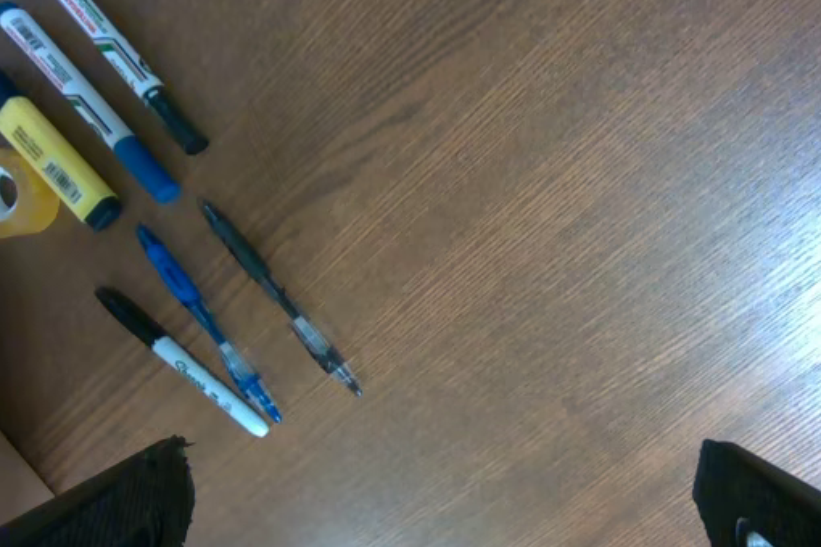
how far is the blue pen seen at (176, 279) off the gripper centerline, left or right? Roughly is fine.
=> 6 inches to the left
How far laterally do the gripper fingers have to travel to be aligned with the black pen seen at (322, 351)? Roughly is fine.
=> 3 inches to the left
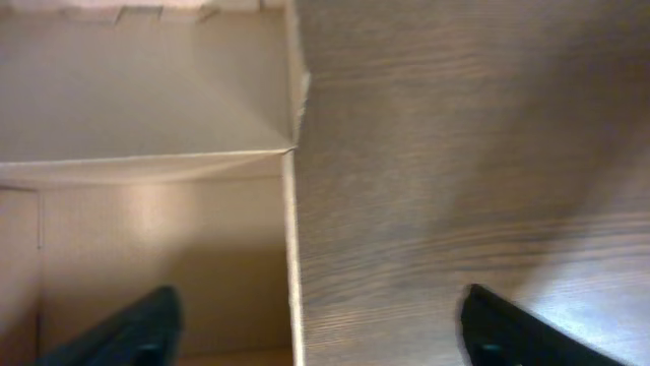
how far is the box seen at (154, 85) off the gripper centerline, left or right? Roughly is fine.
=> 4 inches to the left
